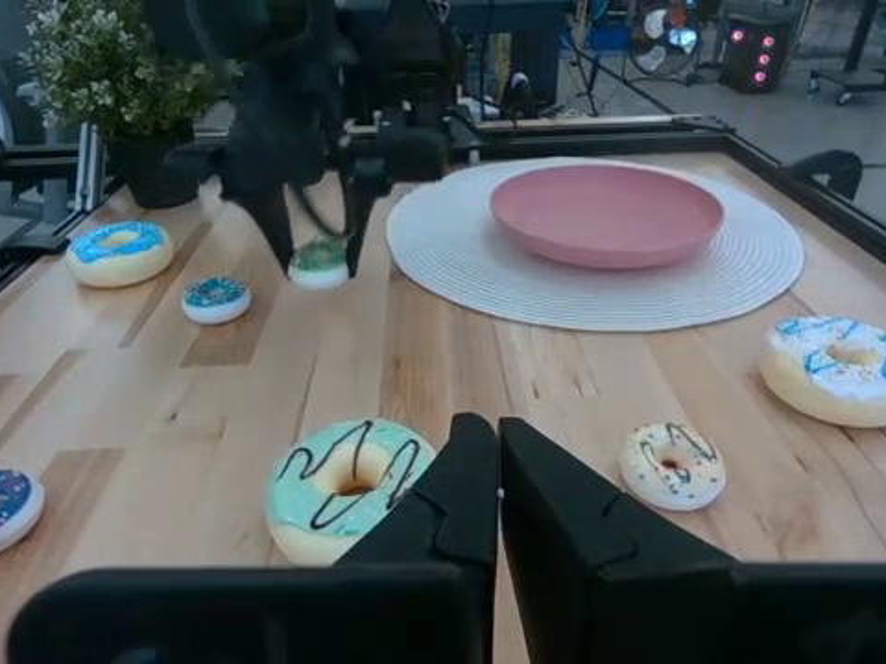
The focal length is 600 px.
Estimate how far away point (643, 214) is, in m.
0.540
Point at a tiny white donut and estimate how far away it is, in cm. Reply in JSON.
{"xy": [670, 462], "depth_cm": 28.9}
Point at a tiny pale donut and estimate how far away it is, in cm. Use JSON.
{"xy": [122, 255], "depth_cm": 47.3}
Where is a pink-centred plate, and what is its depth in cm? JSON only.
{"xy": [606, 218], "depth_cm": 54.4}
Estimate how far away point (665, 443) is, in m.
0.297
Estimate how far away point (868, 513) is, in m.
0.278
